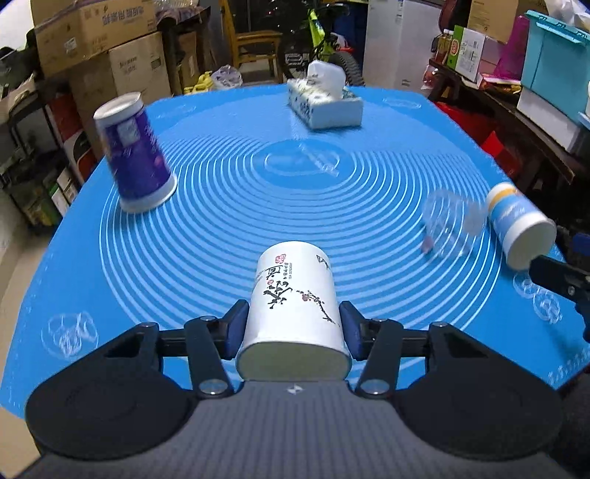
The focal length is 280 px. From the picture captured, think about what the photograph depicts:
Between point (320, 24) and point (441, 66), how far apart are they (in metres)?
0.594

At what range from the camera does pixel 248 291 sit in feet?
0.735

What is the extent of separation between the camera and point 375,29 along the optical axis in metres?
1.335

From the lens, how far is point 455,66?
0.836 m

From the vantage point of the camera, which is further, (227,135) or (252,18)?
(252,18)

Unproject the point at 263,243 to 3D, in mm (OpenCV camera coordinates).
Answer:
(-31, 2, 258)

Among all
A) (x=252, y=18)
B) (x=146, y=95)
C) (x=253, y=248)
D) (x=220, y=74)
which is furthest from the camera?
(x=252, y=18)

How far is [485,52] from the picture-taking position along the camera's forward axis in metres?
0.639

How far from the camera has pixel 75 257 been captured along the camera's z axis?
24.2 cm

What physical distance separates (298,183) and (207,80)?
5.215 feet

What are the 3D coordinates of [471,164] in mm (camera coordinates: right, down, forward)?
(280, -122, 364)

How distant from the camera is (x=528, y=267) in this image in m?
0.225

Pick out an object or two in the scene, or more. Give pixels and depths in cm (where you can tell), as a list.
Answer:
- blue mat (229,228): 27.1 cm
- purple cup (135,153): 24.3 cm
- clear cup (452,228)
- plum branch (306,297): 12.4 cm
- tissue box (325,103): 37.9 cm

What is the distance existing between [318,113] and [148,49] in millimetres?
956

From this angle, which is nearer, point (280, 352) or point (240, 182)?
point (280, 352)

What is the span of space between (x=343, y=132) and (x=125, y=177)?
319mm

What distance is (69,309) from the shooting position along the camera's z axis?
20.0cm

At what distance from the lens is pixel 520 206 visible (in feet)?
0.703
